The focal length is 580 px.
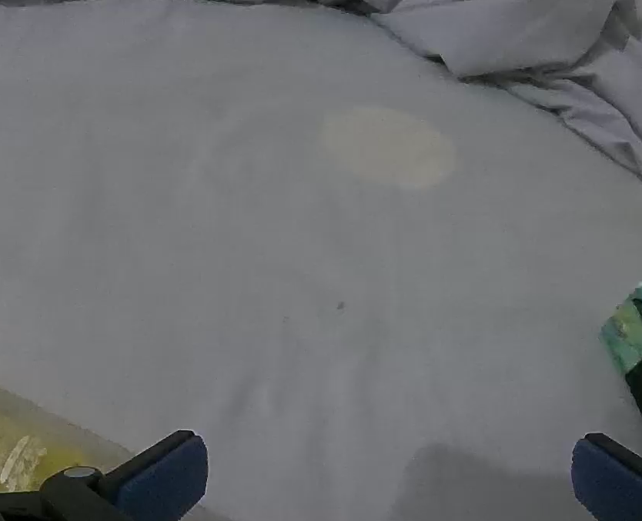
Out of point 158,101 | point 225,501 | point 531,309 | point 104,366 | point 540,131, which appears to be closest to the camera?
point 225,501

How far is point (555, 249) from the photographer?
0.366 meters

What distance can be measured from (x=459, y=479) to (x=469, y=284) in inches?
4.83

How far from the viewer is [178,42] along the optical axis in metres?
0.428

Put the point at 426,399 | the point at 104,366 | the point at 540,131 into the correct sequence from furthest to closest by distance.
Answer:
the point at 540,131 > the point at 426,399 > the point at 104,366

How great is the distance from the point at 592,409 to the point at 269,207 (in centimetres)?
21.2

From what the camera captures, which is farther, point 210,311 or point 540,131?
point 540,131

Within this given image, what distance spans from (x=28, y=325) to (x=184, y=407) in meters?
0.084

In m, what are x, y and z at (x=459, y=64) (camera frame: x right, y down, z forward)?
(0.119, -0.176, 0.482)

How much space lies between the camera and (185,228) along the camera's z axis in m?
0.300

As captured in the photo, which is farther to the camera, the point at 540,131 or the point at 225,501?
the point at 540,131

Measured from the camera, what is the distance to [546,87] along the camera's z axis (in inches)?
19.89

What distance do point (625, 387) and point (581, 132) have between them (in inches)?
11.33

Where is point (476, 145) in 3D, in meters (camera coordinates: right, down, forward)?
(0.118, -0.090, 0.427)

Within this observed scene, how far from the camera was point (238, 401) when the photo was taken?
0.241 metres

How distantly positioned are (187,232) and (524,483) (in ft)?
0.689

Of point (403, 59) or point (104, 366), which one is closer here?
point (104, 366)

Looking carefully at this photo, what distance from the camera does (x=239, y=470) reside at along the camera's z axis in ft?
0.718

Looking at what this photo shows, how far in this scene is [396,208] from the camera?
1.151 feet

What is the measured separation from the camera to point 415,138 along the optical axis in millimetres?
412

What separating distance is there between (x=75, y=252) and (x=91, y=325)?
4.5cm

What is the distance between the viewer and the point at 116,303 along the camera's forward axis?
0.850 ft

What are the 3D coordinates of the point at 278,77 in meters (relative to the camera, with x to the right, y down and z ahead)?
(-0.035, -0.139, 0.423)
